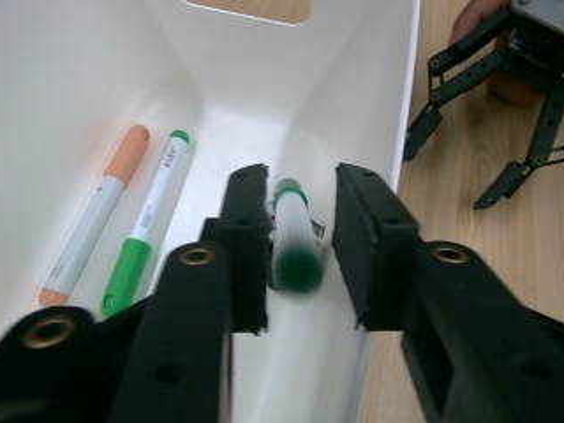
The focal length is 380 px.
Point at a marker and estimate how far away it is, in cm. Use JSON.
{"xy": [155, 215], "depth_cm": 24.8}
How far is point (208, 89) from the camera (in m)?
0.283
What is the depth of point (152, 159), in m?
0.275
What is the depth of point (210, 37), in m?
0.244
